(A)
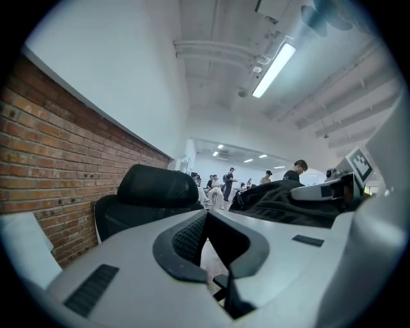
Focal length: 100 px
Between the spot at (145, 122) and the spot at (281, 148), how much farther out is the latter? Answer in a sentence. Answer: The gap is 176 centimeters.
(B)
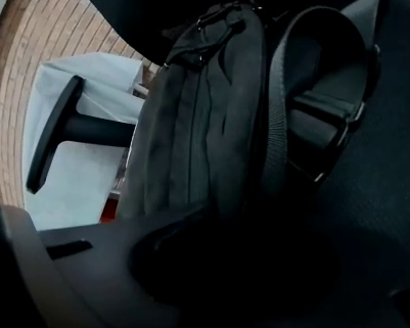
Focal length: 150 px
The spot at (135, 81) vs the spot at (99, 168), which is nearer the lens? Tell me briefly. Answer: Closer: the spot at (99, 168)
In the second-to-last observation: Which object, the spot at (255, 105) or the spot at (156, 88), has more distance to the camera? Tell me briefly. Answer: The spot at (255, 105).
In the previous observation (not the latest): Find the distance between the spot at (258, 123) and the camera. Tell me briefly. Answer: Around 266 centimeters.
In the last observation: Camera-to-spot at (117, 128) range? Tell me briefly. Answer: Roughly 32 centimeters from the viewpoint.
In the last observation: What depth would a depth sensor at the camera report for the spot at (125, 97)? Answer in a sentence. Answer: Its depth is about 32 centimeters.
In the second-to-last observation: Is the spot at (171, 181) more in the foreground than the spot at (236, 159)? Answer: yep
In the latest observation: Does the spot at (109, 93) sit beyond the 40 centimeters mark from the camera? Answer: nope
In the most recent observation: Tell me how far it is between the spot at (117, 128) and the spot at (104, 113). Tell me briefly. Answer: Best guess: 4 centimeters.
